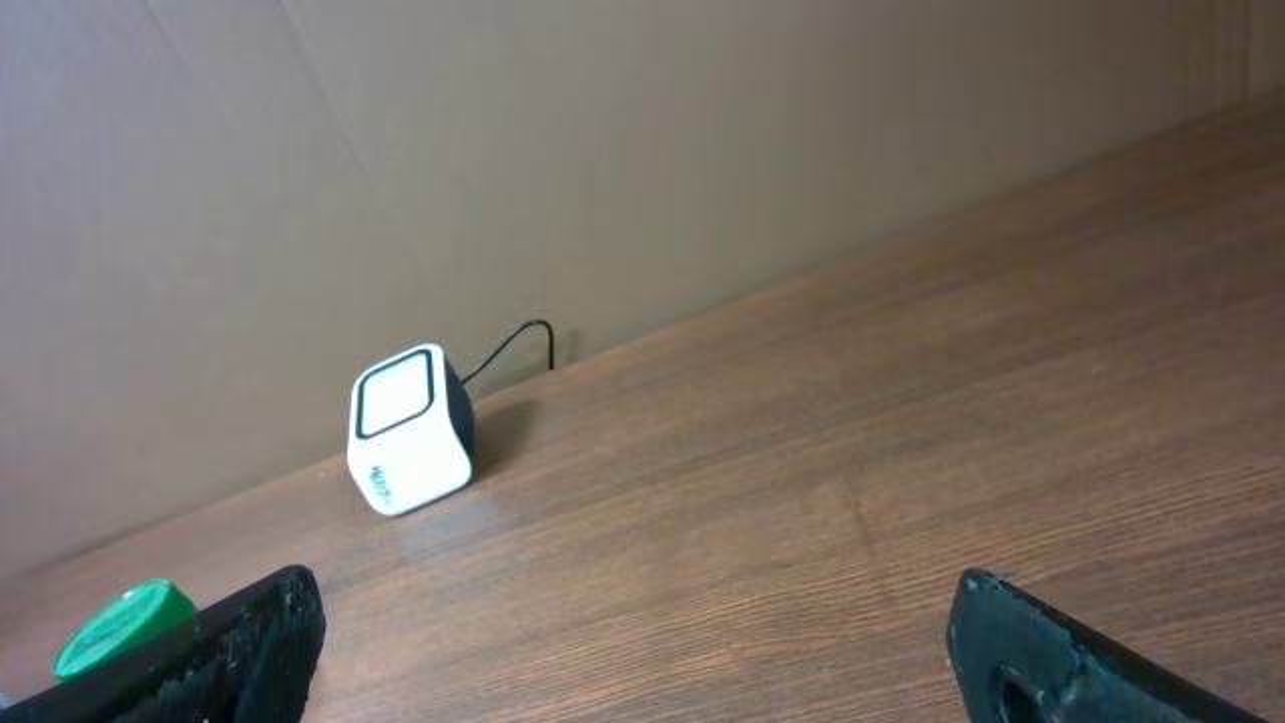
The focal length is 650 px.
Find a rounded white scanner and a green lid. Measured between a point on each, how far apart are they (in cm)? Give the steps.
Rounded white scanner: pixel (412, 408), depth ≈ 52.0 cm
Green lid: pixel (153, 605), depth ≈ 37.5 cm
Difference in the image plane ≈ 14.6 cm
Depth difference = 52.0 − 37.5 = 14.5 cm
Straight-line distance = √(difference in the image plane² + depth difference²) = √(14.6² + 14.5²) = 20.6 cm
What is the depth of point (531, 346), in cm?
65.8
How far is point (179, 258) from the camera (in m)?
0.61
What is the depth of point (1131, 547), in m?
0.26
